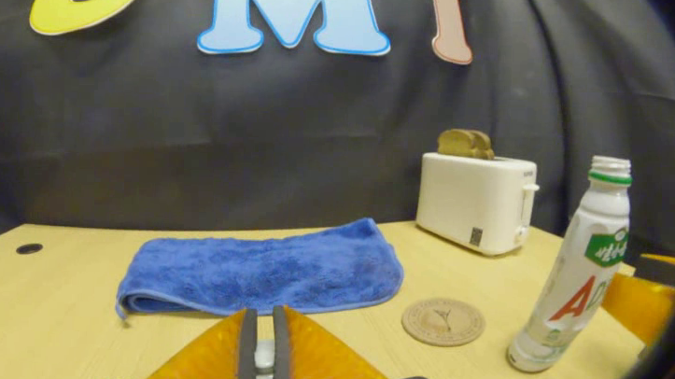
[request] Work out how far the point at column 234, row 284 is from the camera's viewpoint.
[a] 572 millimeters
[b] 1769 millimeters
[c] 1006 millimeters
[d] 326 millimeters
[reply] [d] 326 millimeters
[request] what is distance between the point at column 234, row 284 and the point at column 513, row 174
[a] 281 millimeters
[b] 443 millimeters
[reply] [b] 443 millimeters
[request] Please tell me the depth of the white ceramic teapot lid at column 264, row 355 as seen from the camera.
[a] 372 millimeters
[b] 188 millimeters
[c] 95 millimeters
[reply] [c] 95 millimeters
